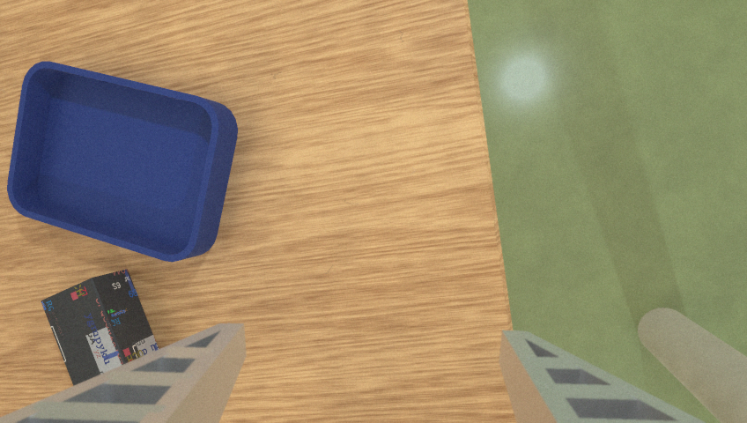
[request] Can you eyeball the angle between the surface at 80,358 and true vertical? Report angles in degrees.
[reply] 90°
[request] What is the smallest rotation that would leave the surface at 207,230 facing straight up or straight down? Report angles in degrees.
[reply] 90°
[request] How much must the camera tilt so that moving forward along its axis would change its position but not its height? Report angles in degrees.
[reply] 77°
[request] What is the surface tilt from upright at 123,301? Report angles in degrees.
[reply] 0°
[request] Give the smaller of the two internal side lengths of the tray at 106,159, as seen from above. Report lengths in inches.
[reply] 3.0in
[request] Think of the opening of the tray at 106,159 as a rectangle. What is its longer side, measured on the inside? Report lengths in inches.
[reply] 4.3in
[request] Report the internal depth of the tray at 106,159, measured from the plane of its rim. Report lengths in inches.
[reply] 0.6in
